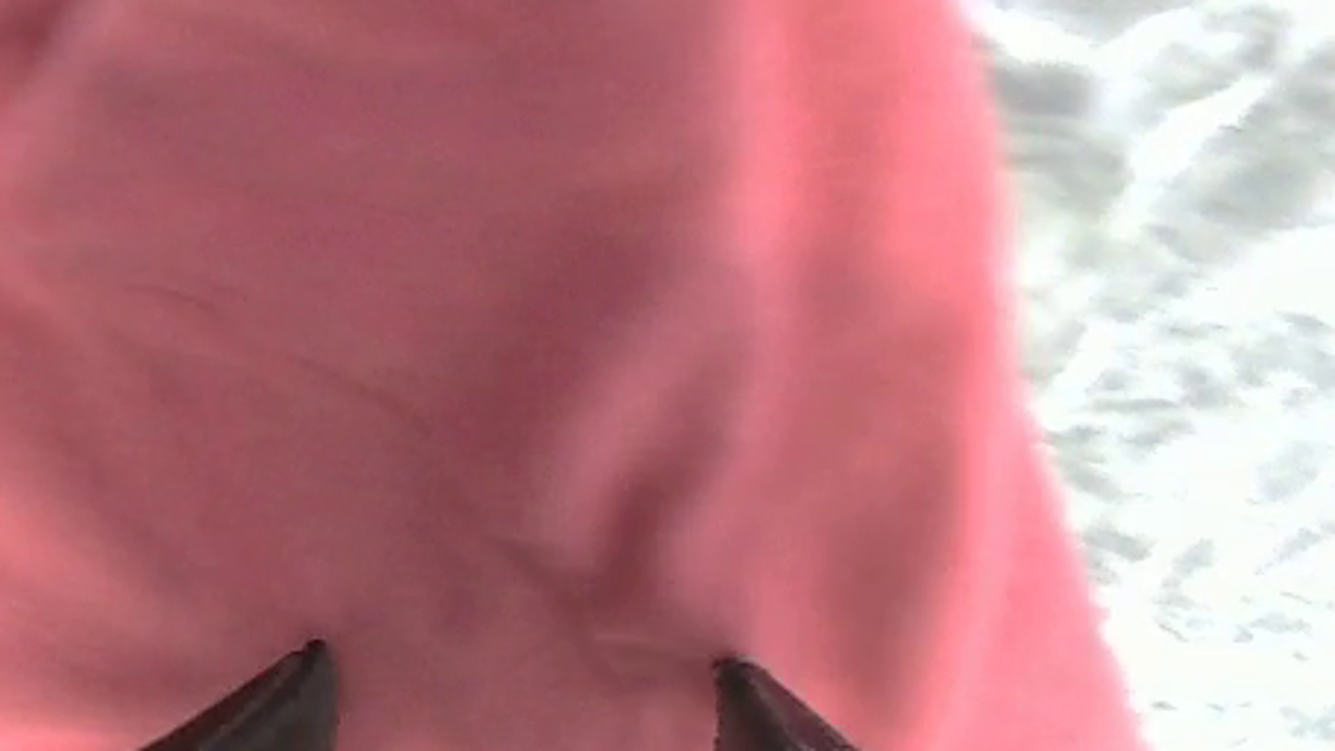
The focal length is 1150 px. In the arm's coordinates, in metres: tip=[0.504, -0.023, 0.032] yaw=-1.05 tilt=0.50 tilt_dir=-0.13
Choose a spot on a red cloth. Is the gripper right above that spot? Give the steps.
Red cloth: at (444, 250)
Spot straight below the gripper: (506, 647)
Error right in the image ≈ -0.005 m
Error up in the image ≈ 0.053 m
Image right, in the arm's axes = (cos(yaw), sin(yaw)) = (cos(-1.05), sin(-1.05)) = (0.498, -0.867)
Image up, in the arm's axes = (-sin(yaw), cos(yaw)) = (0.867, 0.498)
Move = error right × image right + error up × image up = -0.005 × (0.498, -0.867) + 0.053 × (0.867, 0.498) = (0.043, 0.031) m
Goal = tip + move = (0.504, -0.023) + (0.043, 0.031) = (0.547, 0.008) m
Length of the move = √(0.043² + 0.031²) = 0.053 m
Lined up (within 0.02 m)? 0.053 ≥ 0.02, so no
